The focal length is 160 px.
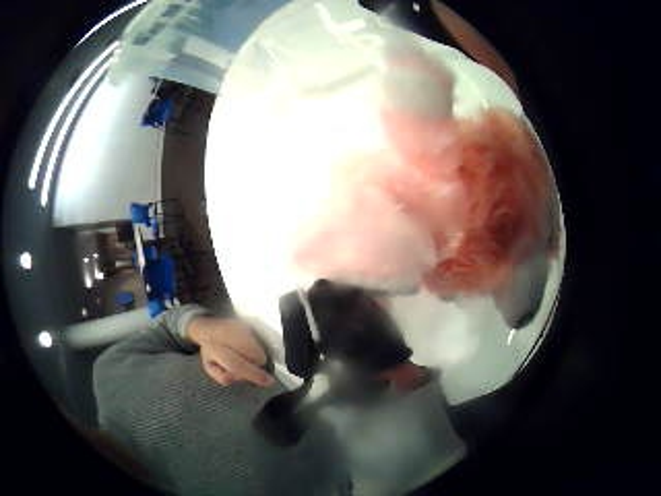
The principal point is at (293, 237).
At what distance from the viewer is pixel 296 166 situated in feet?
0.495

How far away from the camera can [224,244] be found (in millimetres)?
240

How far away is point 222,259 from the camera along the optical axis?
24.8cm

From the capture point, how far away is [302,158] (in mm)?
146

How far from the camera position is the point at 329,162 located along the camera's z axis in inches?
5.15

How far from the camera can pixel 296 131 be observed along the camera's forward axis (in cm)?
14.7

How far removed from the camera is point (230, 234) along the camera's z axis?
0.748 ft

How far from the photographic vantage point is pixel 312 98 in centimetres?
13.0

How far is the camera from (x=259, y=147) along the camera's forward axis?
0.587ft

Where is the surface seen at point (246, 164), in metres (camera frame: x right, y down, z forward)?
(-0.061, -0.095, 0.193)
